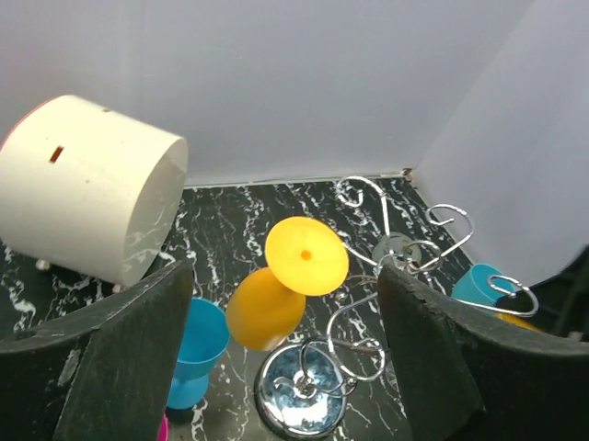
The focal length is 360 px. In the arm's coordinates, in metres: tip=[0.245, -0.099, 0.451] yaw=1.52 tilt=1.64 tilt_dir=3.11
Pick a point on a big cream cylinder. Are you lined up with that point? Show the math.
Big cream cylinder: pixel (93, 178)
Spot straight below the gripper: below the picture
Error right in the picture ≈ -0.176 m
Error up in the picture ≈ 0.240 m
Picture right, in the arm's axes = (cos(yaw), sin(yaw)) = (cos(1.52), sin(1.52)) = (0.051, 0.999)
Picture up, in the arm's axes = (-sin(yaw), cos(yaw)) = (-0.999, 0.051)
Move = error right · picture right + error up · picture up = -0.176 · (0.051, 0.999) + 0.240 · (-0.999, 0.051) = (-0.249, -0.164) m
Goal = tip + move = (0.245, -0.099) + (-0.249, -0.164) = (-0.004, -0.263) m
Distance to move = √((-0.249)² + (-0.164)²) = 0.298 m
Lined up (within 0.02 m)? 0.298 ≥ 0.02, so no
